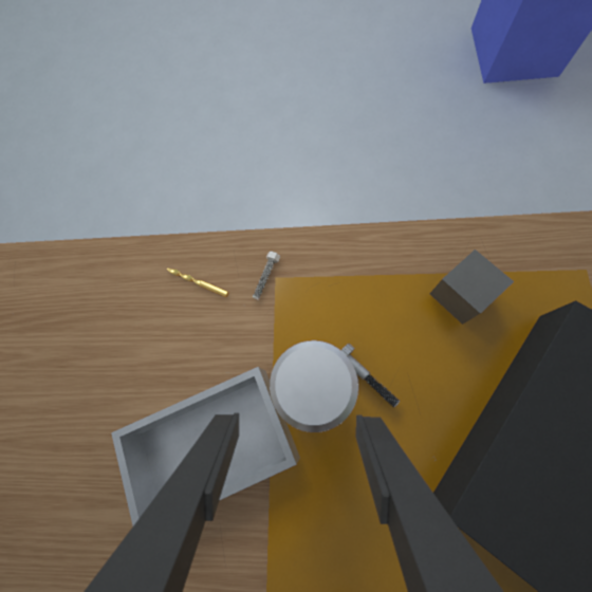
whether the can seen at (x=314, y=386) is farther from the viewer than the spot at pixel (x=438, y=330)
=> no
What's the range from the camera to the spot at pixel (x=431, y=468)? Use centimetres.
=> Estimated at 30.2 cm.
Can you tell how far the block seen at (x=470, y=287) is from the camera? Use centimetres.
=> The camera is 30.4 cm from the block seen at (x=470, y=287).
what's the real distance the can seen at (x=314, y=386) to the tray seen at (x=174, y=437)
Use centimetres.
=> Somewhere around 19.5 cm.
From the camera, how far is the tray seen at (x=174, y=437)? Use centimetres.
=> It's roughly 32.8 cm from the lens.
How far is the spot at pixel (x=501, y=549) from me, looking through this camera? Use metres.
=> That's 0.236 m.
